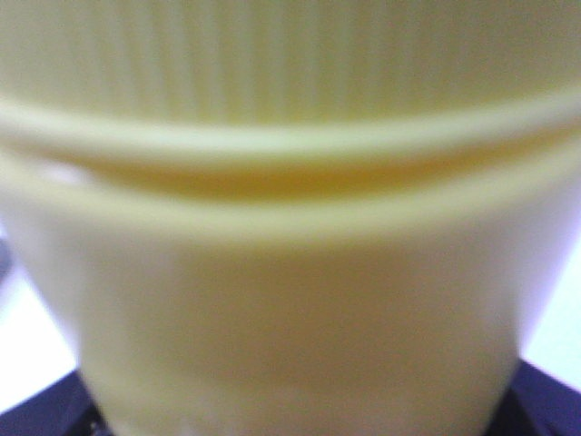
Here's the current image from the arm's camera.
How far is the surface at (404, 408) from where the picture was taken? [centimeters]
6.7 cm

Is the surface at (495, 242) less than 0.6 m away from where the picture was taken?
yes

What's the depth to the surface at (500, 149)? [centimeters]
39.2 cm

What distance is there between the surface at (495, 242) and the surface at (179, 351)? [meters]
0.234 m

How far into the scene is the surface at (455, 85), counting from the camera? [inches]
16.4 in

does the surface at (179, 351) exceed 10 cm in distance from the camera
yes

